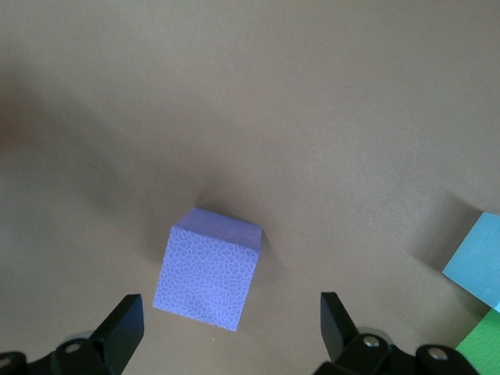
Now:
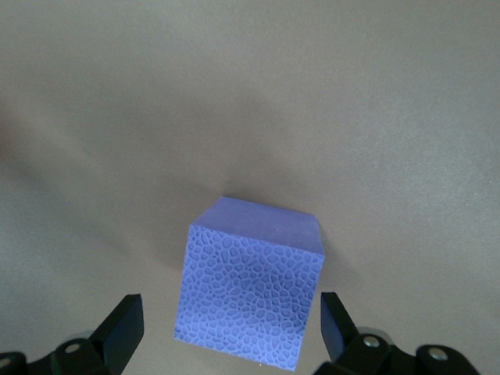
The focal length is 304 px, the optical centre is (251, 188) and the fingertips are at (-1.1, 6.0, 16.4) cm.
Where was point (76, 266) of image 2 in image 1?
[72, 256]
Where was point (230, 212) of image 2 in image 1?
[200, 219]
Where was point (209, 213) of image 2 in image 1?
[185, 219]
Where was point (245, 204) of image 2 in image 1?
[211, 214]
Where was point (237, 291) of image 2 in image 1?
[201, 273]
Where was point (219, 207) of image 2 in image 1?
[192, 215]
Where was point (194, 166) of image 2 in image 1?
[175, 183]
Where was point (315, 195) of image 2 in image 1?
[262, 212]
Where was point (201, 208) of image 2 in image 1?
[177, 215]
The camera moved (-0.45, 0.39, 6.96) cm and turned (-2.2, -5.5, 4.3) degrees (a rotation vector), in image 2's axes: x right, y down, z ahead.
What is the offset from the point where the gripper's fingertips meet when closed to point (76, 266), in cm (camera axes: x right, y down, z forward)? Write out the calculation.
Match in image 1: (72, 256)
Lens distortion: small
Corrected for the turn = (72, 256) rotated by (2.2, 5.5, -4.3) degrees = (115, 252)
Parallax in x = 115 − 76 = 39 px
Pixels from centre = 115 − 251 = -136 px
Depth = (focal length × move right − pixels from centre × move ahead) ÷ parallax = (304 × (-0.45) − (-136) × 6.96) ÷ 39 = (-136.8 − (-946.56)) ÷ 39 = 809.76 ÷ 39 = 20.8 cm
Right of the camera ≈ -12.2 cm
Down from the camera ≈ 5.4 cm
From the fingertips = (right, down, depth) − fingertips = (-12.2, 5.4, 20.8) − (-1.1, 6.0, 16.4) = (-11.1, -0.6, 4.4) cm
Between the fingers? no
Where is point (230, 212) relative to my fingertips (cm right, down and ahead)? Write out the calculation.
Match in image 1: (200, 219)
Lens distortion: small
Corrected for the turn = (200, 219) rotated by (2.2, 5.5, -4.3) degrees = (232, 210)
Parallax in x = 232 − 230 = 2 px, too small to triangulate
Depth by eye ≈ 16.2 cm
Right of the camera = (x − centre x) × depth ÷ focal length = (230 − 251) × 16.2 ÷ 304 = -1.1 cm
Down from the camera = (y − centre y) × depth ÷ focal length = (212 − 188) × 16.2 ÷ 304 = 1.3 cm
From the fingertips = (right, down, depth) − fingertips = (-1.1, 1.3, 16.2) − (-1.1, 6.0, 16.4) = (0.0, -4.7, -0.2) cm
Between the fingers? no
